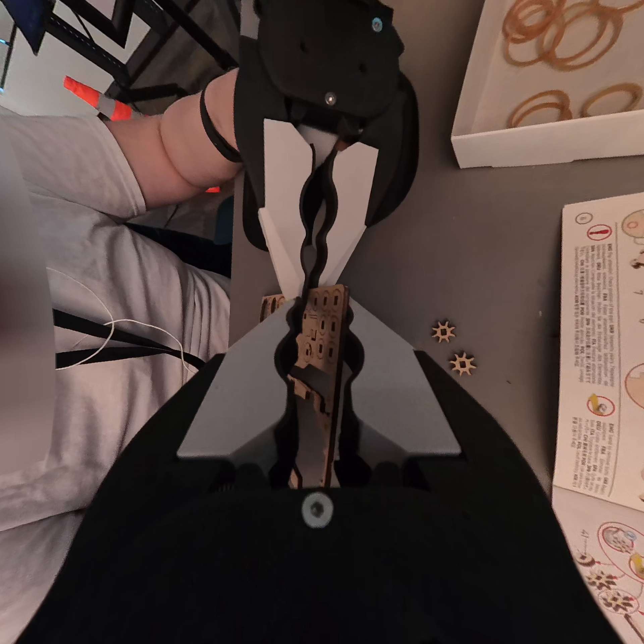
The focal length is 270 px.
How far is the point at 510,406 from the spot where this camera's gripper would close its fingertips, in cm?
12.5

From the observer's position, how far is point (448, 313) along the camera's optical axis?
17.8 cm

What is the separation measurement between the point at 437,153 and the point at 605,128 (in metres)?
0.089

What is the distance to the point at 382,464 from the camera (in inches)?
2.38

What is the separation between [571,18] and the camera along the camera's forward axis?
14.8 cm

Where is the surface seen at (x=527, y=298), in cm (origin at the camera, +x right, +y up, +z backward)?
(11.7, 1.3, -15.4)

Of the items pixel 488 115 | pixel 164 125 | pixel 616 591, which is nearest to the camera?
pixel 616 591

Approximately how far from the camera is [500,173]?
0.166 m

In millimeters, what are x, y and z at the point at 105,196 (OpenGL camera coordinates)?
(-266, 155, -332)

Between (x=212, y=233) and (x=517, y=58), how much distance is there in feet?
5.784

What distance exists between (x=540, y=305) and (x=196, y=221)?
2.004 m

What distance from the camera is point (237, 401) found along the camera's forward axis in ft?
0.252

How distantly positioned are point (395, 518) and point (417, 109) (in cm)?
25.2

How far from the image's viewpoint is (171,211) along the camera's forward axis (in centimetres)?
197.6

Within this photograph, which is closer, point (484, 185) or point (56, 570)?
point (484, 185)

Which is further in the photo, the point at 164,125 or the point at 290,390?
the point at 164,125

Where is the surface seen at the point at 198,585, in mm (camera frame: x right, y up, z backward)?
(-19, -40, -41)

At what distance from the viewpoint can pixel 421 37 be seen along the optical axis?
0.667 feet

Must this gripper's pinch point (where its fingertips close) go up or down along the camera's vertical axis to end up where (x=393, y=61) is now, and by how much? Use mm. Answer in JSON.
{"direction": "up", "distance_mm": 121}

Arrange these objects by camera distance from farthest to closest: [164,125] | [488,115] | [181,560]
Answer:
[164,125], [488,115], [181,560]

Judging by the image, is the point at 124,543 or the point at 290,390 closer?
the point at 124,543

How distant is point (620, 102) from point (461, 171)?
7.3cm

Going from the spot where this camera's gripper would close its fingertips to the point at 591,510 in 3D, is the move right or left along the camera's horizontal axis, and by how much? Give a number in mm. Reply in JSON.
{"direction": "right", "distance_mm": 132}

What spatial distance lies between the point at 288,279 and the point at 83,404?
0.920 feet

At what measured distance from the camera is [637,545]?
0.121m

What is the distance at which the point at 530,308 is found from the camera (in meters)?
0.153

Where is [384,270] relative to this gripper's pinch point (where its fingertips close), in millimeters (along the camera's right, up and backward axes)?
(49, 26, -54)
